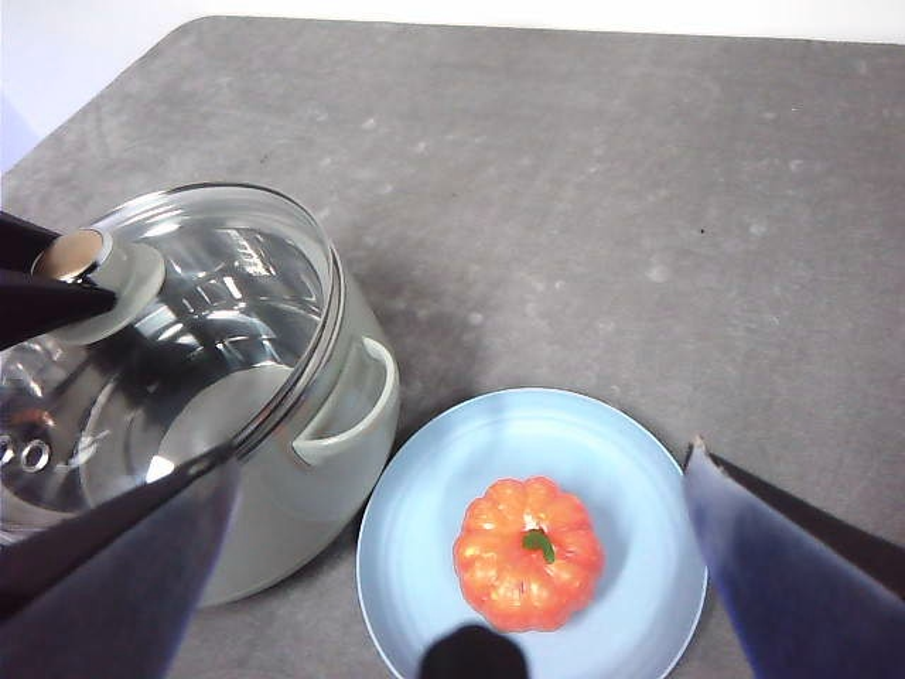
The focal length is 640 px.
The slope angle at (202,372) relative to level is 76°.
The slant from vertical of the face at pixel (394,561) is 69°.
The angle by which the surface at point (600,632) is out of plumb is 89°.
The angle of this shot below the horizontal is 52°.
